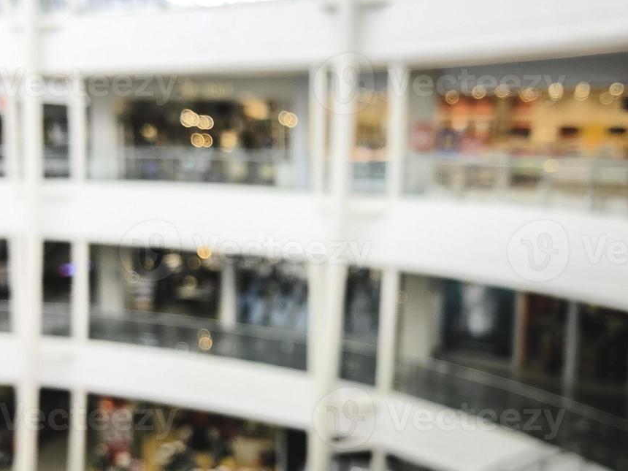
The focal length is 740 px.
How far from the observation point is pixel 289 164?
10415 millimetres

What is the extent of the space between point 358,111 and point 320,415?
21.4ft

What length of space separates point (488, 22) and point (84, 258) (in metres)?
6.74

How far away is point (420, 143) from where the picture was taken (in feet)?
38.1

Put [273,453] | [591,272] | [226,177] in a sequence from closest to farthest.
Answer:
1. [591,272]
2. [226,177]
3. [273,453]

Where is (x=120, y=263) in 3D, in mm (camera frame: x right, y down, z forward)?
(-3453, 502, 13275)

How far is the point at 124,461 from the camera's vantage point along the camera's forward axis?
13.1m

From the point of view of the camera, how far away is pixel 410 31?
891 cm

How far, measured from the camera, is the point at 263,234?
10163 mm

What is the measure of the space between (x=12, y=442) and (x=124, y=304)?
3403 millimetres

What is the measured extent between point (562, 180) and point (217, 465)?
8195 millimetres

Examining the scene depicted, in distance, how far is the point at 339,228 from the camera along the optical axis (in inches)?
358

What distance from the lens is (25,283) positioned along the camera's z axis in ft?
35.8

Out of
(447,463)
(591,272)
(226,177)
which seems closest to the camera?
(591,272)

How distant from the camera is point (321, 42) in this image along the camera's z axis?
9445mm

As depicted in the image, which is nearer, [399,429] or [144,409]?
[399,429]

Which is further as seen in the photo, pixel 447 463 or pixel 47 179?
pixel 47 179

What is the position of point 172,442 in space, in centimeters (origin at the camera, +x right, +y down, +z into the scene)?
(-261, 383, 1358)

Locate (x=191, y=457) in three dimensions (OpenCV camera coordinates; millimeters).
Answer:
(-2207, 4011, 13220)

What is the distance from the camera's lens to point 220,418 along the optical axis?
1354 centimetres

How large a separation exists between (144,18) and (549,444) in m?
7.72

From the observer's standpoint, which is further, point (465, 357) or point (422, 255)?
point (465, 357)

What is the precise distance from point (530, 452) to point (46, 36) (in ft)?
28.5
